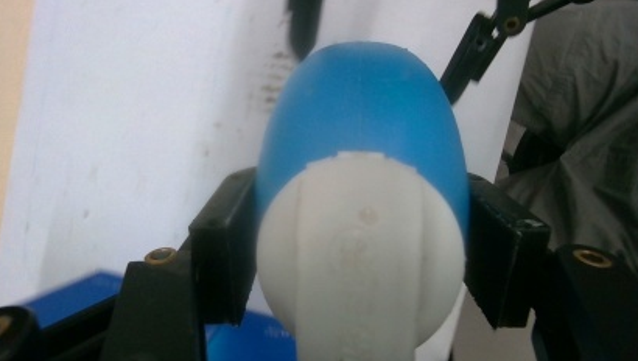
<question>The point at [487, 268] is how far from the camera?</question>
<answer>approximately 8.1cm</answer>
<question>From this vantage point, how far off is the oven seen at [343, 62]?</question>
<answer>no oven in this image</answer>
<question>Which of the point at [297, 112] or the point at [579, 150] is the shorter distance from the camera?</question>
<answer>the point at [297, 112]</answer>
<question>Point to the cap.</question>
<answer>[363, 257]</answer>
